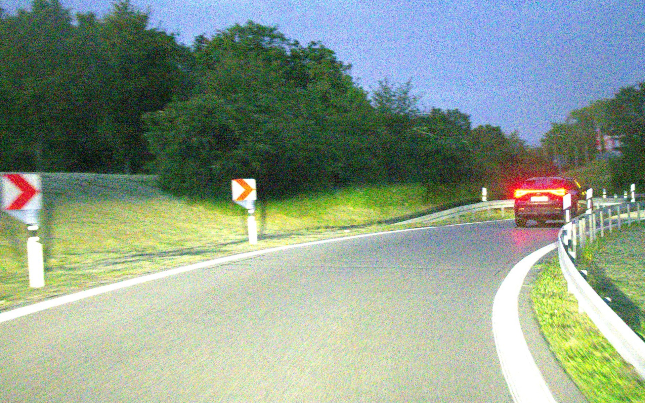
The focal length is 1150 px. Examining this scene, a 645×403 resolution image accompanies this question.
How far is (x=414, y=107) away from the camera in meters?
65.6

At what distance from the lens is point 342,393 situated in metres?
8.52

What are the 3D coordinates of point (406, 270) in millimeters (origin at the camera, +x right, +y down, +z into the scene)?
(1529, 1293, 20455)

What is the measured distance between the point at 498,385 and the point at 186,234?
22061mm

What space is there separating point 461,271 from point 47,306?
852 cm

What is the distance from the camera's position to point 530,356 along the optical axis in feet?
35.0

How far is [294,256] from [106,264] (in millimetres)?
4165

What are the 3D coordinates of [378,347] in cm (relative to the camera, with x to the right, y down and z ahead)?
(55, 142, 1093)

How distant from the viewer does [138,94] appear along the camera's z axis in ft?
151

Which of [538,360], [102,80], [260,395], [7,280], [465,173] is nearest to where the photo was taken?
[260,395]

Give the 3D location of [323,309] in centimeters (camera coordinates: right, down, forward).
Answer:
(4, 138, 1427)

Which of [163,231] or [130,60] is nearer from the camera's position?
[163,231]

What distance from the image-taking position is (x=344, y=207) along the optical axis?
4487cm

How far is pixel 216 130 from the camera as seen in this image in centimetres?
3675

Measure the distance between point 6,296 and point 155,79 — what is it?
1218 inches

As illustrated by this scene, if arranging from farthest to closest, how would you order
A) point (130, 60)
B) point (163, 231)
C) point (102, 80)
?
point (130, 60)
point (102, 80)
point (163, 231)

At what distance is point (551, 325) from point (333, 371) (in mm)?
4316

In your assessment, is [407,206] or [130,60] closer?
[130,60]

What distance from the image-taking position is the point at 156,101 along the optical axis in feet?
151

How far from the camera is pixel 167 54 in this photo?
1823 inches

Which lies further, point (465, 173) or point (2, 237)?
point (465, 173)

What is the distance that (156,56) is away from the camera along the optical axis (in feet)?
150

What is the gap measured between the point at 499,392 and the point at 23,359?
413 cm
